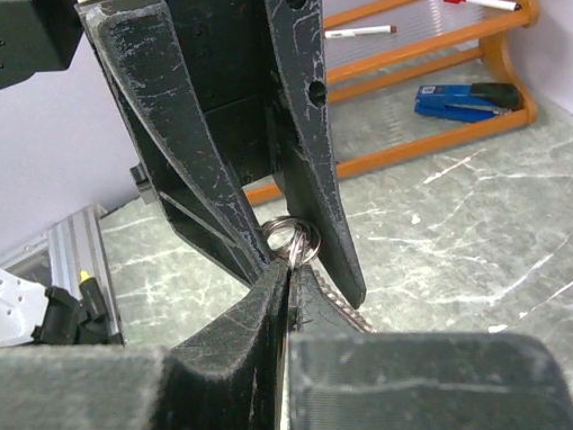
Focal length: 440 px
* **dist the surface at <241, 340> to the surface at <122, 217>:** 750 millimetres.
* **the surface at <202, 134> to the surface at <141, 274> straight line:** 594 millimetres.
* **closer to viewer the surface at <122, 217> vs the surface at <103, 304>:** The surface at <103, 304>.
